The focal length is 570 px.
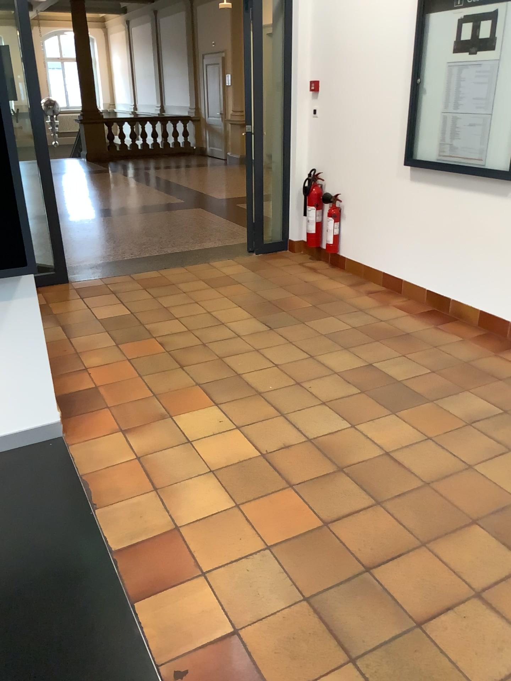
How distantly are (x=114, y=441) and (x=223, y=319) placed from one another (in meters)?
1.58

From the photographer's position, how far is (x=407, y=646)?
166cm

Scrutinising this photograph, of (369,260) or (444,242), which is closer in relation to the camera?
(444,242)

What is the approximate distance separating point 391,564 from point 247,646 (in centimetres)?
58

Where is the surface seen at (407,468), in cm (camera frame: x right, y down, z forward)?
(66, 58, 244)

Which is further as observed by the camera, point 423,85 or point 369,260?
point 369,260

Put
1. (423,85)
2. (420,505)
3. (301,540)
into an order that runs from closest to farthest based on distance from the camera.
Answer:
(301,540)
(420,505)
(423,85)

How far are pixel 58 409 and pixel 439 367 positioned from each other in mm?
2139

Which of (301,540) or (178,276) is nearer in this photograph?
(301,540)

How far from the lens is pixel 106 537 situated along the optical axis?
6.76 ft

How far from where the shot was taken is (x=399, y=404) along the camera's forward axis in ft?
9.65

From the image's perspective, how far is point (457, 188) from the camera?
149 inches

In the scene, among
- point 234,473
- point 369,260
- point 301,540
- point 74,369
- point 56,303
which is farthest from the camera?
point 369,260

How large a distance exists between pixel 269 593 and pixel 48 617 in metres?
0.69

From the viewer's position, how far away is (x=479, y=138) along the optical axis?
3545mm

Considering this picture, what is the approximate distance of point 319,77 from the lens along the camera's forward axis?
498cm

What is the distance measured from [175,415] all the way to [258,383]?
535 mm

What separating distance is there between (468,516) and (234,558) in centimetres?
91

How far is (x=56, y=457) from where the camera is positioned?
2502 mm

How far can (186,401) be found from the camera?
2.96 m

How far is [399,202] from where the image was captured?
14.2ft

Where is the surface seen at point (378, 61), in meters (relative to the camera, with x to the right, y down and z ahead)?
(0.92, -2.03, 4.22)

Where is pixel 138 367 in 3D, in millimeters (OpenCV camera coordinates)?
(-679, 200, 3316)
